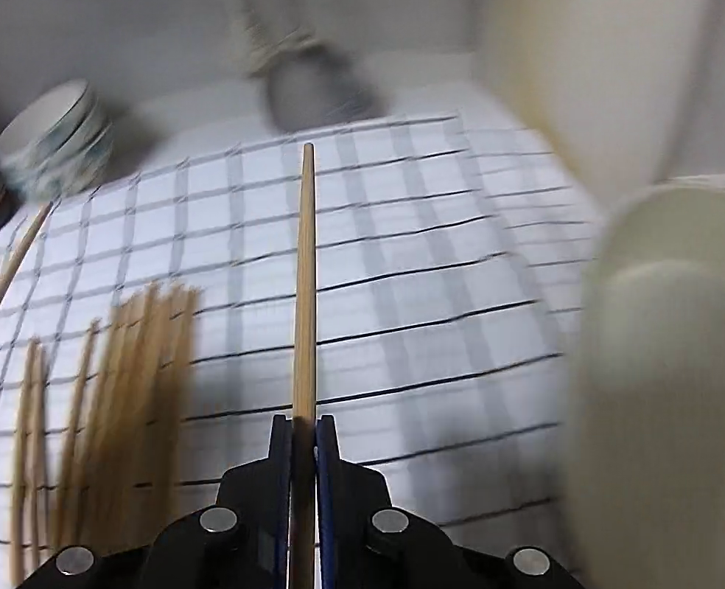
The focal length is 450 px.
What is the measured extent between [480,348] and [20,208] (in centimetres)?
50.2

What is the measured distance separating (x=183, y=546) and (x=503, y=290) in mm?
250

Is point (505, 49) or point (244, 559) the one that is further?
point (505, 49)

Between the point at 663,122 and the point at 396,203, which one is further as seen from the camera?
the point at 396,203

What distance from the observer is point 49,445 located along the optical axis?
22.3cm

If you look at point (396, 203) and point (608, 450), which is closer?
point (608, 450)

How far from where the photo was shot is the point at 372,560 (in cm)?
6.7

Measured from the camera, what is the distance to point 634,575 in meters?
0.15

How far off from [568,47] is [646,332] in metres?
0.23

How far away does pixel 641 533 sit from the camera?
159 millimetres

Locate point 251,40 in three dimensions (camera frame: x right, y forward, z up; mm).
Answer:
(-102, 393, 257)

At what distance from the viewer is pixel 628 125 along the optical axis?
0.27 m

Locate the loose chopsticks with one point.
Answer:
[129, 408]

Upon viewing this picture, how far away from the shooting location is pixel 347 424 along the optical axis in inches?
9.11

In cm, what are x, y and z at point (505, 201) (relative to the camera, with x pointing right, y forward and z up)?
(11.3, 33.9, 7.3)

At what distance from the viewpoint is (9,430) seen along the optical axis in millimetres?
229

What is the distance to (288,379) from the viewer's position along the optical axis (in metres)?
0.25

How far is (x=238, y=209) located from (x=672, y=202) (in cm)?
31.4
